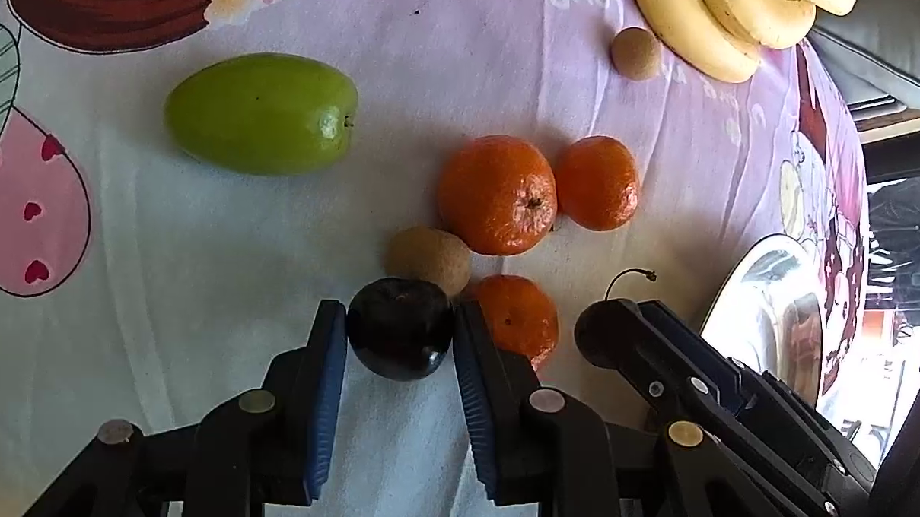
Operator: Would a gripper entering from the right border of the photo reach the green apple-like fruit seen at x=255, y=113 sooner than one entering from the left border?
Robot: No
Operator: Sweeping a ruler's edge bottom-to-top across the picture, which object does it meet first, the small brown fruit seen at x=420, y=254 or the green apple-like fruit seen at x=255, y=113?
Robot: The small brown fruit
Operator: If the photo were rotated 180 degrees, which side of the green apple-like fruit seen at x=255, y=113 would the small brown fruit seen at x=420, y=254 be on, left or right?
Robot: Left
